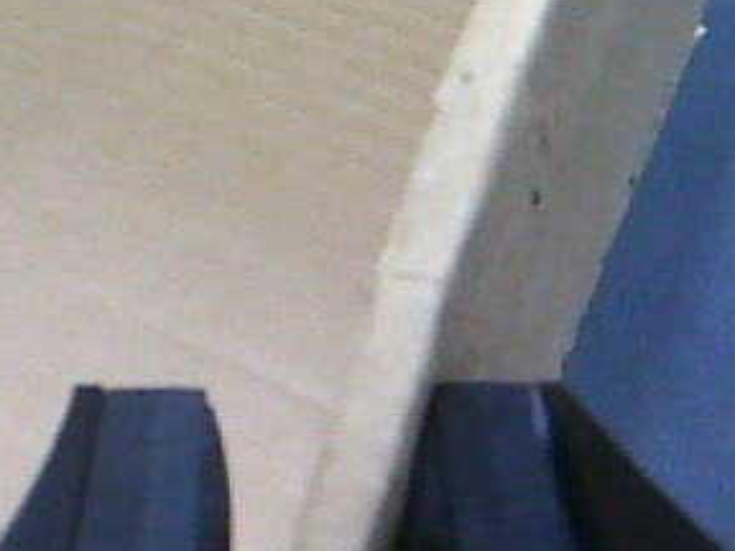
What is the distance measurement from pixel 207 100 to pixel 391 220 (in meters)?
0.058

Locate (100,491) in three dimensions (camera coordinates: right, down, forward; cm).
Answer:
(-2.0, 1.6, 9.5)

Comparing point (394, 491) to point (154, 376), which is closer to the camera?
point (394, 491)

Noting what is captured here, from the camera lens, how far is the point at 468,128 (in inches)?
3.89

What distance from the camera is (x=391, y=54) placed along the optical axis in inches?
12.51

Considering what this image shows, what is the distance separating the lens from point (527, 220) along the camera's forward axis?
0.124m

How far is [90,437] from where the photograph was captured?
0.331 ft

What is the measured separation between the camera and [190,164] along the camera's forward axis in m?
0.312

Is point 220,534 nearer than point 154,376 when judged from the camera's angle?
Yes

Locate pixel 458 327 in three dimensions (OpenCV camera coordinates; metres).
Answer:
(0.008, 0.004, 0.108)

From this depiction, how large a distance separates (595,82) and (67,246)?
0.196 meters

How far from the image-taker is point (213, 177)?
0.310 m

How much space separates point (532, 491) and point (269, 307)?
0.198 meters

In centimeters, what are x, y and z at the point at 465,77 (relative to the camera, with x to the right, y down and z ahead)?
(0.8, -1.6, 10.0)

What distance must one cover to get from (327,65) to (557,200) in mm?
186

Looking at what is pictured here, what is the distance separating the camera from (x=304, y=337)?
0.291 m

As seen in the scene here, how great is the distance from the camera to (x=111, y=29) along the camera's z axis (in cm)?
33.1

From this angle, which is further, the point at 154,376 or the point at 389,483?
the point at 154,376

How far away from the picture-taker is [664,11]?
177 mm

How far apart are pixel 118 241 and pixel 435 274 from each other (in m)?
0.218
